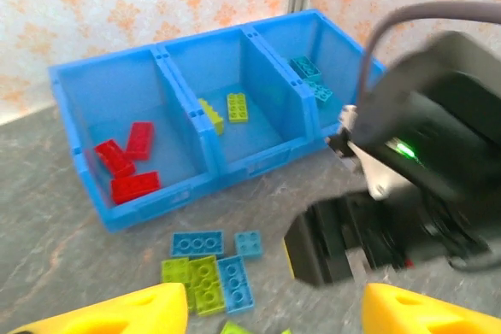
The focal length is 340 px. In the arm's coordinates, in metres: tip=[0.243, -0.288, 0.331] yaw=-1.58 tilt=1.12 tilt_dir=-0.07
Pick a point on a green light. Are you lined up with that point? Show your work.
Green light: at (402, 149)
Where the gripper would land if it went straight down: below the picture
Gap right in the picture: about 0.065 m
Gap up in the picture: about 0.081 m
Picture right, in the arm's axes = (cos(yaw), sin(yaw)) = (cos(-1.58), sin(-1.58)) = (-0.009, -1.000)
Picture up, in the arm's axes = (-sin(yaw), cos(yaw)) = (1.000, -0.009)
Move = gap right * picture right + gap up * picture up = 0.065 * (-0.009, -1.000) + 0.081 * (1.000, -0.009) = (0.080, -0.066) m
Target = tip + move = (0.243, -0.288) + (0.080, -0.066) = (0.323, -0.354) m
Length of the move = sqrt(0.080^2 + (-0.066)^2) = 0.104 m
Lined up (within 0.02 m)? 0.104 >= 0.02, so no
